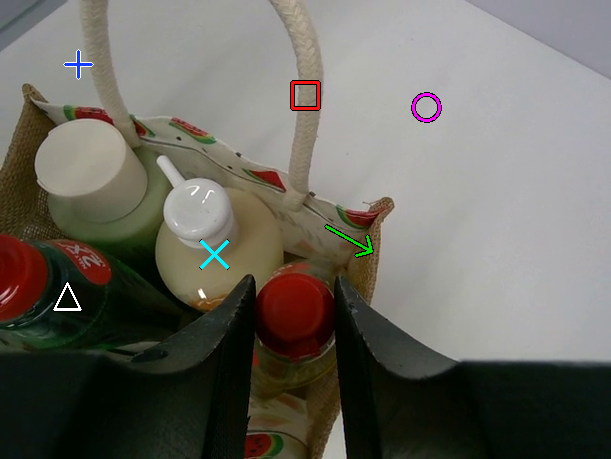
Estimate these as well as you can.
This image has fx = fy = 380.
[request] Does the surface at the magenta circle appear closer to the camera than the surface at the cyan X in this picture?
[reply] no
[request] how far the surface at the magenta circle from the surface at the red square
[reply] 287mm
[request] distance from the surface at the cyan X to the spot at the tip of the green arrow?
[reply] 80mm
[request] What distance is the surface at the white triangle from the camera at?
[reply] 149mm
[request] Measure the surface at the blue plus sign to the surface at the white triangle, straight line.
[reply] 358mm
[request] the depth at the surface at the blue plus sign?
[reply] 400mm
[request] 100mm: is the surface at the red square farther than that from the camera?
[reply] yes
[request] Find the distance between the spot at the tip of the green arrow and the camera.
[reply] 189mm
